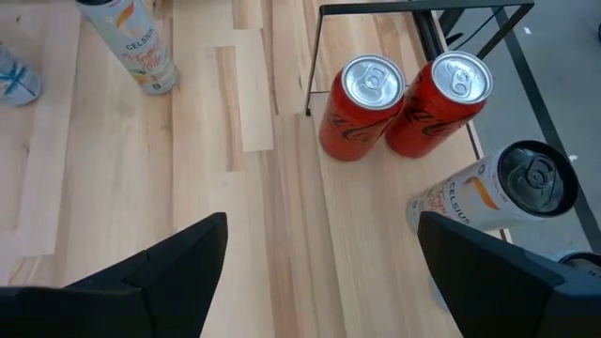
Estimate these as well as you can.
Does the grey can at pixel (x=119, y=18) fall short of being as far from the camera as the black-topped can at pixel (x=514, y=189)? No.
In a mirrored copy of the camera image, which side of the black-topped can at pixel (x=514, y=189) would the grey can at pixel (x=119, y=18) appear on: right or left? Right.
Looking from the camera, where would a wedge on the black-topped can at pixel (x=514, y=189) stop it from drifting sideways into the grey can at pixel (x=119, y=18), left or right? Left.
